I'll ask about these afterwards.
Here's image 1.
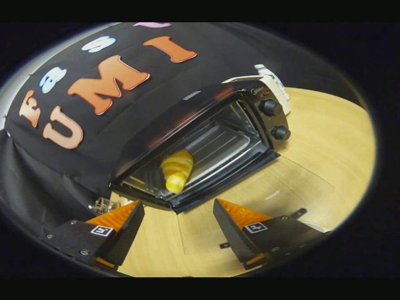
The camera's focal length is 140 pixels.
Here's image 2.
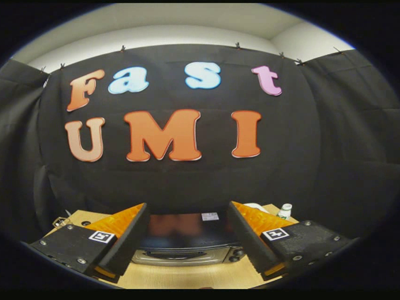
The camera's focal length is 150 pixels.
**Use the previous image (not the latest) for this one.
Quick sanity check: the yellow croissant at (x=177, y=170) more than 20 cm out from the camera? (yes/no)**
yes

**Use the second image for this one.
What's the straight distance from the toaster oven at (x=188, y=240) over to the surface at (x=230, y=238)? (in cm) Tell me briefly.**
Roughly 12.0 cm in a straight line.

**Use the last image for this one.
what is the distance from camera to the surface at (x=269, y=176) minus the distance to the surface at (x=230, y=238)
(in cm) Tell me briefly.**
By about 48.6 cm.

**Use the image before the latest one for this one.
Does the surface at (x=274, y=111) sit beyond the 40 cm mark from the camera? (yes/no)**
no

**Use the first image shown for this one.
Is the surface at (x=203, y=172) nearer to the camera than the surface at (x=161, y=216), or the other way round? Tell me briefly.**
I'd say the surface at (x=203, y=172).

